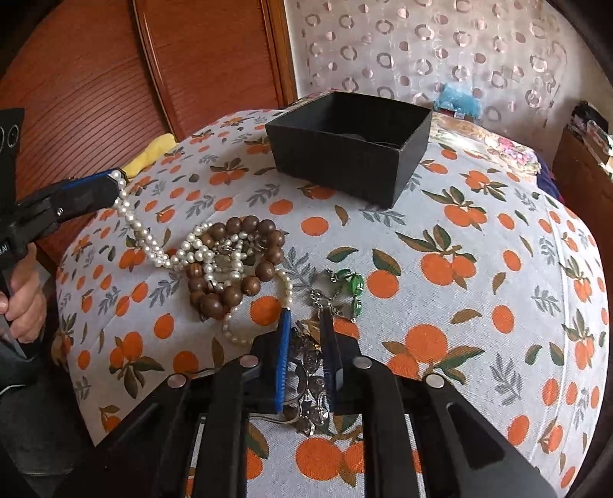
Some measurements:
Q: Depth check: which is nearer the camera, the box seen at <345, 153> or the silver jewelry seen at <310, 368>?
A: The silver jewelry.
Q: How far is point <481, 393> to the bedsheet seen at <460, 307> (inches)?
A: Looks like 2.4 inches.
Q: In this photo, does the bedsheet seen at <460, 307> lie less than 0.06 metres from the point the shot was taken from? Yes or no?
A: no
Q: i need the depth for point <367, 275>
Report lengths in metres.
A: About 0.153 metres.
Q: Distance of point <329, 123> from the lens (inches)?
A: The camera is 10.3 inches from point <329, 123>.
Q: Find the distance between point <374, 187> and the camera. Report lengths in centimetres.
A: Roughly 17.7 centimetres.
